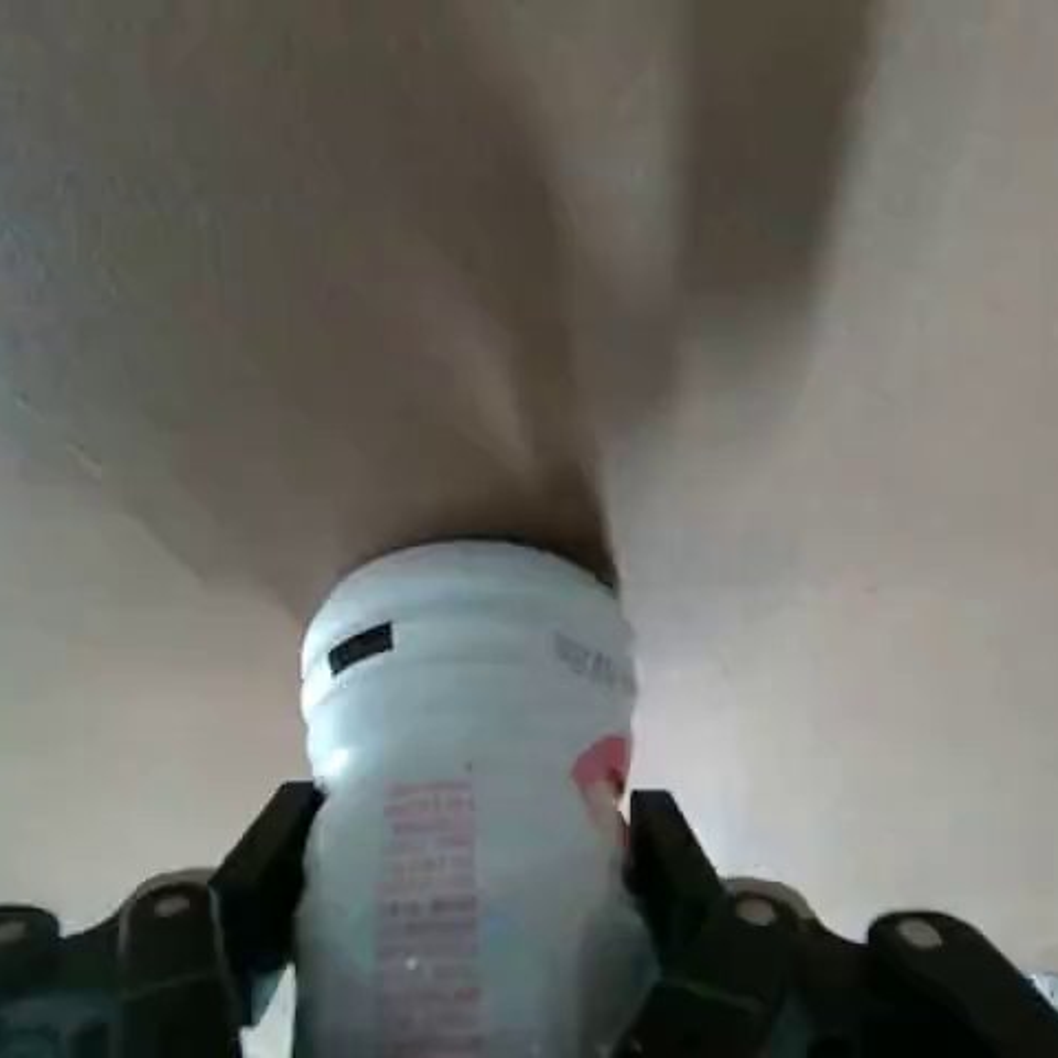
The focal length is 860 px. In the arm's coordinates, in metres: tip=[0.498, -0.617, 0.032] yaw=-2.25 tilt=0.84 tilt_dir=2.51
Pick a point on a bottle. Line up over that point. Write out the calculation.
Bottle: pixel (472, 816)
Spot straight below the gripper: (479, 640)
Offset right in the picture ≈ 0.002 m
Offset up in the picture ≈ 0.041 m, ignoring height (the point only appears below the landing spot because of the viewpoint)
Picture right, in the arm's axes = (cos(yaw), sin(yaw)) = (cos(-2.25), sin(-2.25)) = (-0.628, -0.778)
Picture up, in the arm's axes = (-sin(yaw), cos(yaw)) = (0.778, -0.628)
Move = offset right * picture right + offset up * picture up = 0.002 * (-0.628, -0.778) + 0.041 * (0.778, -0.628) = (0.031, -0.027) m
Goal = tip + move = (0.498, -0.617) + (0.031, -0.027) = (0.529, -0.644) m
Length of the move = sqrt(0.031^2 + (-0.027)^2) = 0.041 m
Already lined up (within 0.02 m)? 0.041 >= 0.02, so no
